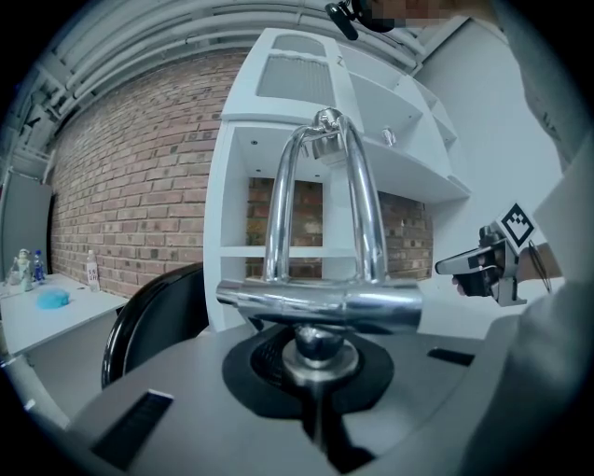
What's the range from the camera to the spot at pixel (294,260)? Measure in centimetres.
53.3 centimeters.

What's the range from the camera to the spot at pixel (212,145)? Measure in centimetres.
48.1 centimeters.

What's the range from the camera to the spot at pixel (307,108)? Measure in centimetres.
22.4 centimeters.

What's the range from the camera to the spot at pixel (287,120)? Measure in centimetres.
22.5 centimeters.

